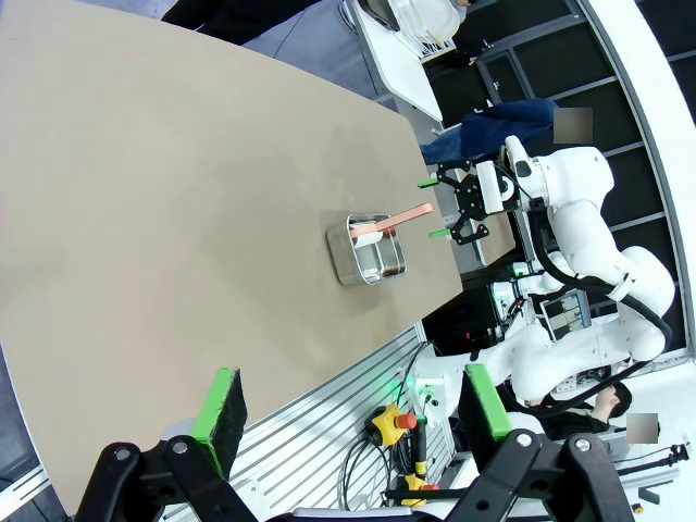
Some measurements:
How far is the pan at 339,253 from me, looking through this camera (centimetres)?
67.0 cm

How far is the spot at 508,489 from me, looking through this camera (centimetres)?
8.1 cm

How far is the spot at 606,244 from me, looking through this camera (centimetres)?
56.2 cm

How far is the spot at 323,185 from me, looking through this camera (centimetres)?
72.6 cm

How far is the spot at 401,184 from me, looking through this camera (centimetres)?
103.1 cm

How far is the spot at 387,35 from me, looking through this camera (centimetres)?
139.0 cm

